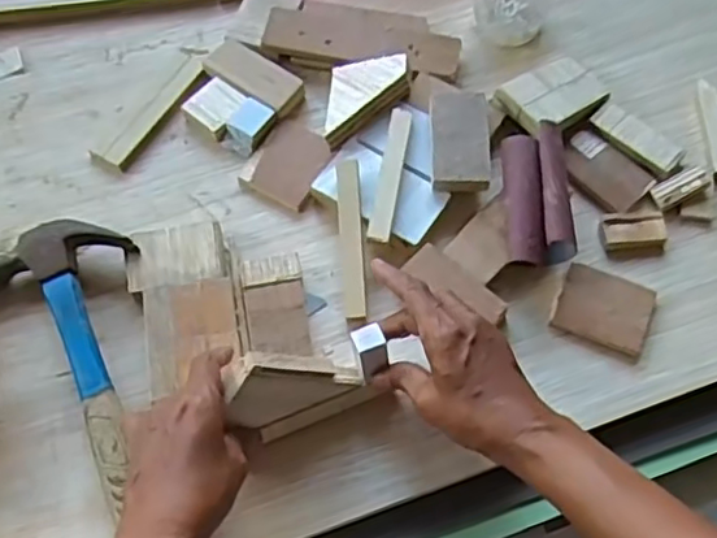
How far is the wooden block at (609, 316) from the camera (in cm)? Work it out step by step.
Edges: (559, 292), (649, 326)
Physical span ≈ 6.8 cm
Span in the image = √((649 − 559)² + (326 − 292)²) = 96 px
Focal length ≈ 760 px
Depth = focal length × physical span ÷ span in the image = 760 × 6.8 ÷ 96 = 53.8 cm
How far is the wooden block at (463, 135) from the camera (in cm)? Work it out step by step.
Edges: (458, 90), (462, 192)
Physical span ≈ 7.6 cm
Span in the image = √((462 − 458)² + (192 − 90)²) = 102 px
Depth = focal length × physical span ÷ span in the image = 760 × 7.6 ÷ 102 = 56.6 cm
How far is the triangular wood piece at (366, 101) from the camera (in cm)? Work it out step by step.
Edges: (322, 133), (409, 69)
Physical span ≈ 8.3 cm
Span in the image = √((409 − 322)² + (133 − 69)²) = 108 px
Depth = focal length × physical span ÷ span in the image = 760 × 8.3 ÷ 108 = 58.4 cm
